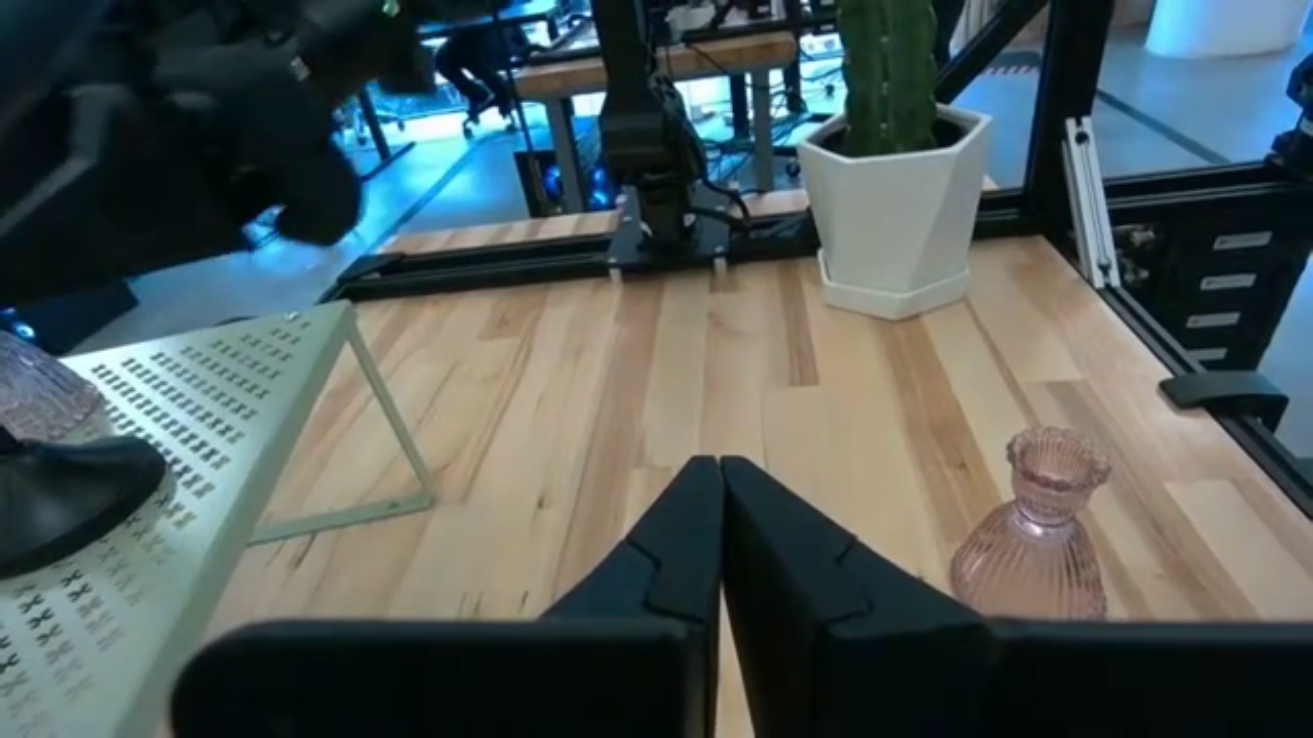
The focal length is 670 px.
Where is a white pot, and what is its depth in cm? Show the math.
Pixel: (891, 222)
Edges: (816, 221), (978, 208)
Apparent size = √((978 - 816)² + (221 - 208)²) = 163 px
Actual size ≈ 12.8 cm
Depth = focal length · actual size / apparent size = 670 · 12.8 / 163 = 52.6 cm
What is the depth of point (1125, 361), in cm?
47.8
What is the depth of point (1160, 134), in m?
2.872
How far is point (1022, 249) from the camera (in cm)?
63.7
